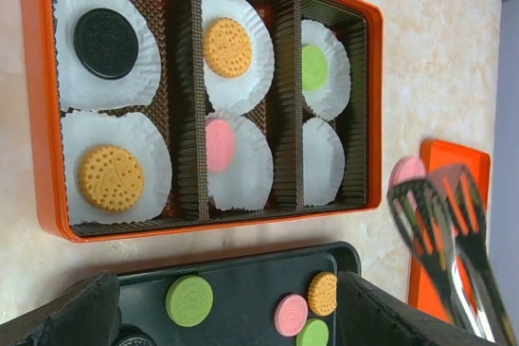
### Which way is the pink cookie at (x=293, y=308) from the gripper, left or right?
Right.

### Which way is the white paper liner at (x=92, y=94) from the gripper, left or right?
Left.

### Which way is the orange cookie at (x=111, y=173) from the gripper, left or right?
Left.

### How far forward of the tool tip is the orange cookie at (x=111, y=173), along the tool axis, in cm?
14 cm.

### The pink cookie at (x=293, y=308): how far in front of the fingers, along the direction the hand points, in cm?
13 cm.

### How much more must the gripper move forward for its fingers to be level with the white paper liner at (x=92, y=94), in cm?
18 cm.

